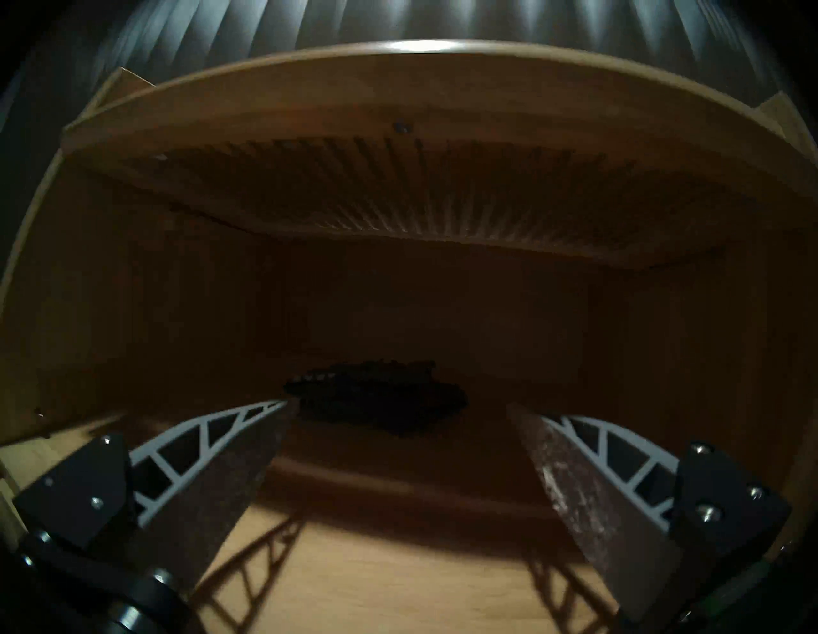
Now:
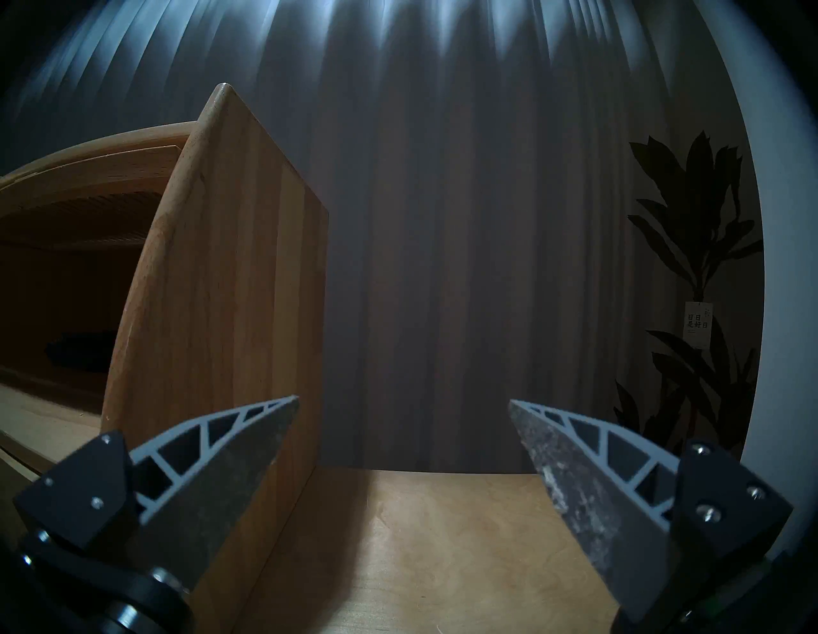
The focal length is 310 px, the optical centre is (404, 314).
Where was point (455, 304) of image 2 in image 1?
hidden
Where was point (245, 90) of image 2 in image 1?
hidden
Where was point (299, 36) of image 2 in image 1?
[443, 12]
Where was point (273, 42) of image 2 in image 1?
[414, 16]
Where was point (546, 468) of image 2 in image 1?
on the gripper
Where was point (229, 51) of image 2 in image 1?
[364, 25]
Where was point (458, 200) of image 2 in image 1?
hidden
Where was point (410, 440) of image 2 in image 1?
hidden
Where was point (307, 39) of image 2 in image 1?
[452, 16]
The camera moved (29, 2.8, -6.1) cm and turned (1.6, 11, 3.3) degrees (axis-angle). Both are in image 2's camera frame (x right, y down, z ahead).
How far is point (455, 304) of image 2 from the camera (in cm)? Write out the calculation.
Same point in image 1: hidden, so can't triangulate
Depth by eye ≈ 98.2 cm
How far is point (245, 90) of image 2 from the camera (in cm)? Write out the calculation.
Same point in image 1: hidden, so can't triangulate
Depth by eye ≈ 98.0 cm
